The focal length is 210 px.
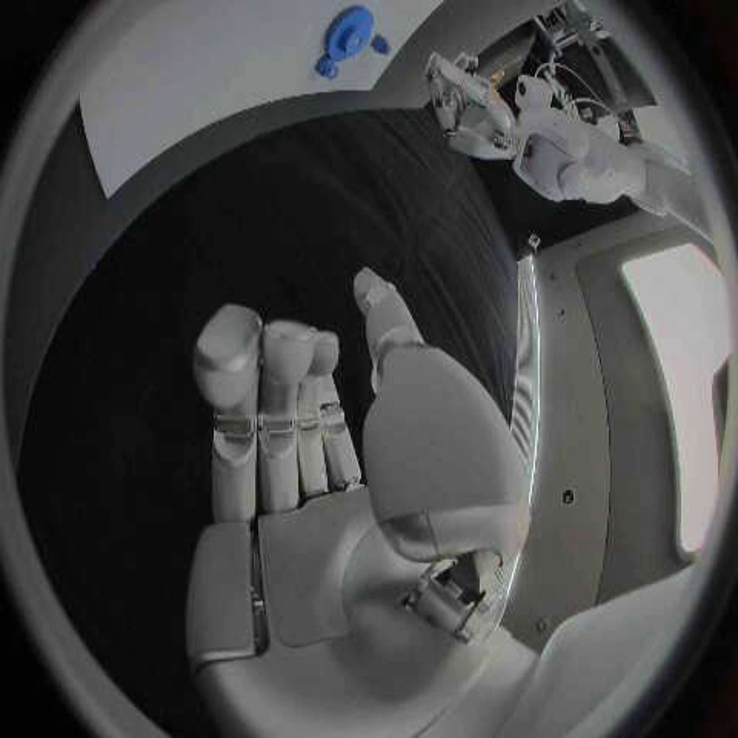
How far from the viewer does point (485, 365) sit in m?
1.14

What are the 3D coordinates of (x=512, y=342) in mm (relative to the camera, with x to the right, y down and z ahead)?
(1325, -189, 1553)

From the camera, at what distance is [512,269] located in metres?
1.91

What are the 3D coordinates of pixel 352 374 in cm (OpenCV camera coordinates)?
(-3.0, 1.3, 61.1)

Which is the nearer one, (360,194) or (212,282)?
(212,282)

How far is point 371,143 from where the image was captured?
0.80m

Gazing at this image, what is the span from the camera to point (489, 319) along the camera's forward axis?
4.174 ft

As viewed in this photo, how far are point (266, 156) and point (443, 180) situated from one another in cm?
121.2

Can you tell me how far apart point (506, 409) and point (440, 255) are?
3.319 feet

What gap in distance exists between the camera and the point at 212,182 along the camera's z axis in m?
0.41

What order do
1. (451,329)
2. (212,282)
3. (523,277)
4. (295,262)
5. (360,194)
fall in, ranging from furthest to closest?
(523,277), (451,329), (360,194), (295,262), (212,282)

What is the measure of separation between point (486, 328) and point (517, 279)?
1443 millimetres

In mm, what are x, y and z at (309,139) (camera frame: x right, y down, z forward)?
(-208, -722, 608)

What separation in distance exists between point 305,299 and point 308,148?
518 millimetres

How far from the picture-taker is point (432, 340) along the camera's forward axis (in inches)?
33.59

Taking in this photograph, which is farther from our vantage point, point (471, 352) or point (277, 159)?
point (471, 352)

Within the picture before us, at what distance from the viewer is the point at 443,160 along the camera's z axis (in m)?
1.25

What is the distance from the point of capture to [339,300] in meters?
0.62

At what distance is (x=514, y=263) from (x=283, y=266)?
2.68m

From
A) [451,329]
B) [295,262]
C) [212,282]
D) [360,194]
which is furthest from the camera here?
[451,329]

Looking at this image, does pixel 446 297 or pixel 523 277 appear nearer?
pixel 446 297

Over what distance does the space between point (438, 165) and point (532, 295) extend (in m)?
1.49

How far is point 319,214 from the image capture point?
1.991ft
